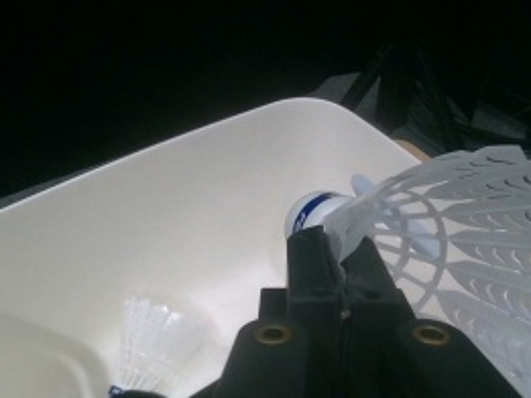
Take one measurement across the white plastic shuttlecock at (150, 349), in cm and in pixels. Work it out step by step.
Physical span: about 4.8 cm
Opposite edges: (123, 344), (191, 357)
Span in the image = sqrt((191 - 123)^2 + (357 - 344)^2) = 69 px
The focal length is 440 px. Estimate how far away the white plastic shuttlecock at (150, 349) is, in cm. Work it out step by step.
Depth = focal length * physical span / span in the image = 440 * 4.8 / 69 = 30.6 cm
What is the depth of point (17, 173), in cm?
117.1
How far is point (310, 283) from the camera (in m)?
0.085
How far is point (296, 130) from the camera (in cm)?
30.2
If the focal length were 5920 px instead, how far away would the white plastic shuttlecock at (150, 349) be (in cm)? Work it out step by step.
Depth = focal length * physical span / span in the image = 5920 * 4.8 / 69 = 411.8 cm
